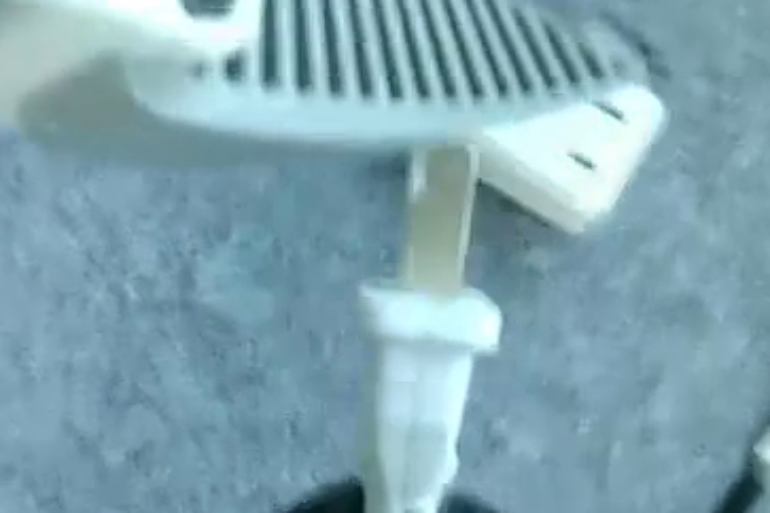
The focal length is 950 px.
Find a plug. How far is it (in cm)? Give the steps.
Pixel: (567, 162)
Edges: (501, 190), (651, 143)
Span in the image = √((651 − 501)² + (190 − 143)²) = 157 px
True span ≈ 3.1 cm
Depth = focal length × true span ÷ span in the image = 950 × 3.1 ÷ 157 = 18.8 cm
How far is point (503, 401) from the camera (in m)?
0.20
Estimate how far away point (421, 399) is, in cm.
10.4
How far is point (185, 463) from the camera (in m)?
0.19
